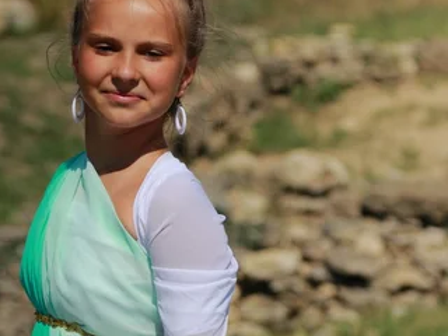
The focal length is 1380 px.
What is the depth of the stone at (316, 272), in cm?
876.6
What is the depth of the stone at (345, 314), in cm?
850.8
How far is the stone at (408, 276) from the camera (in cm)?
886.7
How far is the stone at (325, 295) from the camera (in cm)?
875.0
